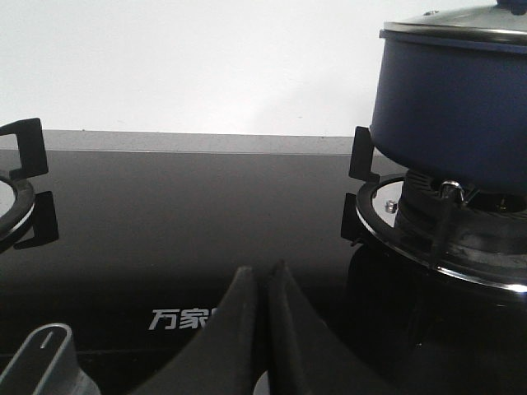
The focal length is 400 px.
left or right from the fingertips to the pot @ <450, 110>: right
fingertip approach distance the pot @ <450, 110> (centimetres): 14.1
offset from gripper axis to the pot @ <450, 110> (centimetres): right 11.2, up 2.6
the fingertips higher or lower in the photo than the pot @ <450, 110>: lower
